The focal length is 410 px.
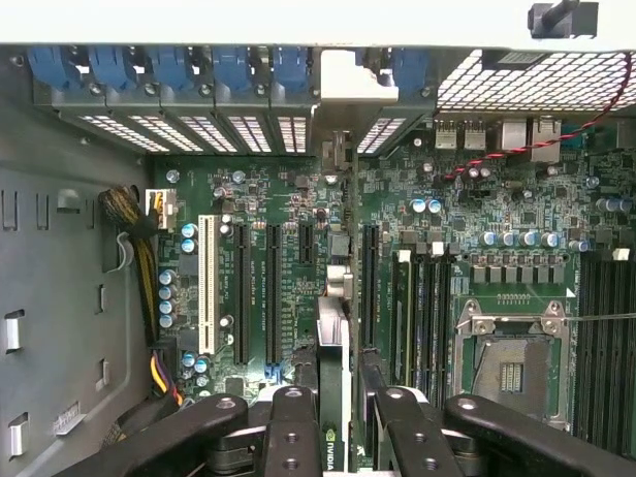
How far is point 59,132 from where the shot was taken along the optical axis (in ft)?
0.542

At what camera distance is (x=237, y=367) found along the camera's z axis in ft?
0.853

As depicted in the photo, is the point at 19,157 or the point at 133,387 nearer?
the point at 19,157

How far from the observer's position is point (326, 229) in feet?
0.855

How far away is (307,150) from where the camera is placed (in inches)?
9.33

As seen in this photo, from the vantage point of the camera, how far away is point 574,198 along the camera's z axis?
26.5 centimetres

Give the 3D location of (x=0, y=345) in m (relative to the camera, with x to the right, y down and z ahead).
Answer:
(-0.107, 0.036, 0.134)

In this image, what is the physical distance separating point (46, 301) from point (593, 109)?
28.0cm

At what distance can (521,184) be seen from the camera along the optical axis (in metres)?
0.263

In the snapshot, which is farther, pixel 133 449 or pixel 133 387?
pixel 133 387

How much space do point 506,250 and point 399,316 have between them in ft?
0.272

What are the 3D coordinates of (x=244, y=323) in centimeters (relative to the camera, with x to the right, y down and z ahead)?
(-4.7, 5.4, 25.8)

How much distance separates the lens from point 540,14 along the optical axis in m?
0.111

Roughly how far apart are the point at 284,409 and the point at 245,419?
10 millimetres

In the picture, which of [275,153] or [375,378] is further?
[275,153]

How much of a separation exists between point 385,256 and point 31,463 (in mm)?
202

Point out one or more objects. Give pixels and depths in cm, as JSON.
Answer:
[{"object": "blue slot latches", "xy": [170, 68], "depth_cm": 13.6}, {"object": "gpu", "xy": [334, 337], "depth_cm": 13.9}, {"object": "green motherboard", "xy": [501, 217], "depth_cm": 26.3}, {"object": "CPU socket", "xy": [511, 353], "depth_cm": 26.5}]

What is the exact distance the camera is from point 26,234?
0.481 feet
